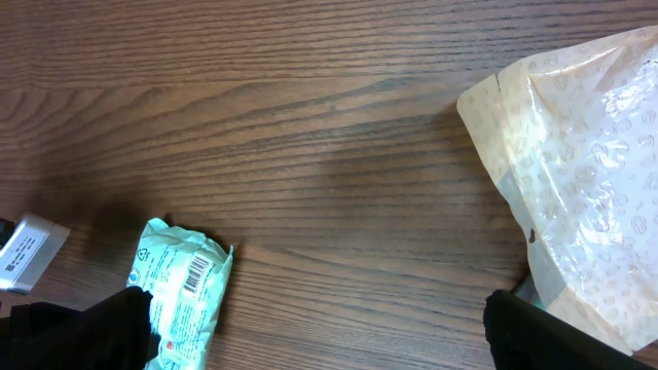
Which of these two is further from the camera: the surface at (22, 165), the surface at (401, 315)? surface at (22, 165)
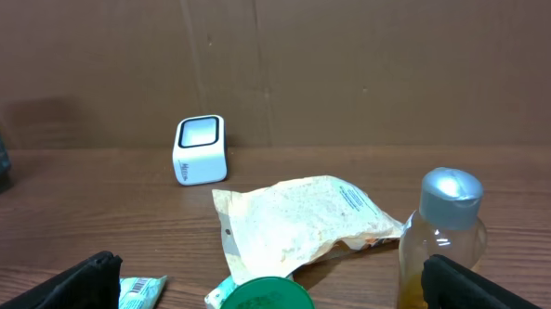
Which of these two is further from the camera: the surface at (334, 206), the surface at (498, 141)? surface at (498, 141)
